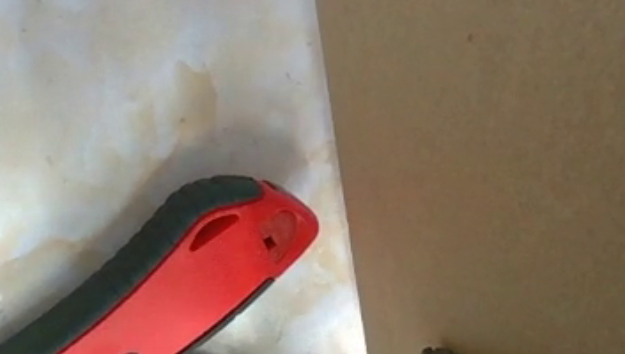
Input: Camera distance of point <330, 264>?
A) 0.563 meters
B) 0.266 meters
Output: B
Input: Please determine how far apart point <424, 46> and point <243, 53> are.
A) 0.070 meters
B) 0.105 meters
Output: B
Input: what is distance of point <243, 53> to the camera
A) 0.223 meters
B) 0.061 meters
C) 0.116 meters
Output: A
